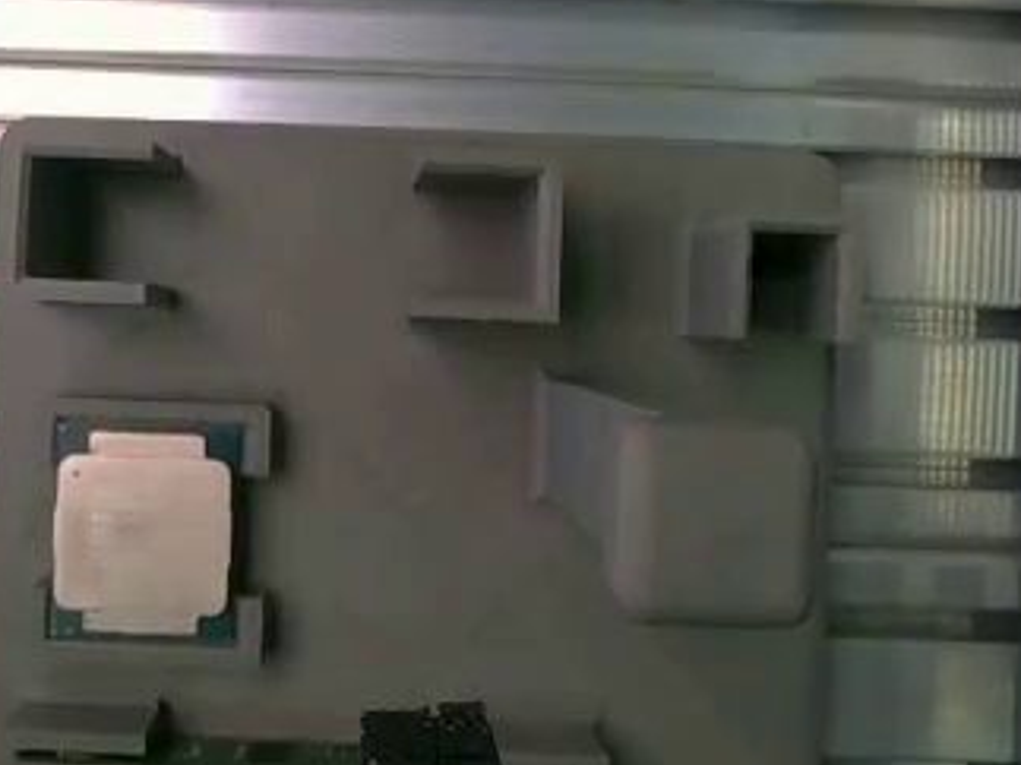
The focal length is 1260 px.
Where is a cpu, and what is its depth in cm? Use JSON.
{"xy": [140, 535], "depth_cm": 30.7}
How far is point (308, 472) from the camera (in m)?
0.32
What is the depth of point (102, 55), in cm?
33.3
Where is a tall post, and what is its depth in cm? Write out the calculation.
Pixel: (678, 494)
Edges: (664, 622), (675, 420)
Apparent size = sqrt((675 - 664)^2 + (622 - 420)^2) = 202 px
Actual size ≈ 2.9 cm
Depth = focal length * actual size / apparent size = 1260 * 2.9 / 202 = 18.1 cm
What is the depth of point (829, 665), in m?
0.33
